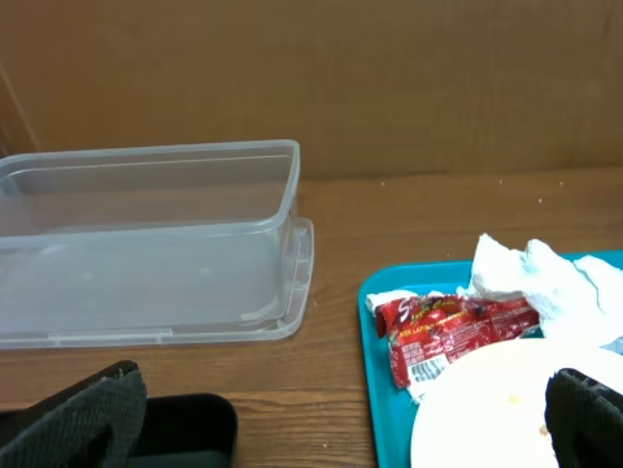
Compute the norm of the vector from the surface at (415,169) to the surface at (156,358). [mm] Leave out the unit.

428

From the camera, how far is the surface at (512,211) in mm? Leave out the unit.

492

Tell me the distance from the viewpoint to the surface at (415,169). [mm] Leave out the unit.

608

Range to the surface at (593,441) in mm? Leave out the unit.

74

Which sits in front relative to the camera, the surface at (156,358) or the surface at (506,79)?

surface at (156,358)

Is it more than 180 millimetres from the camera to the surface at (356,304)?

Yes

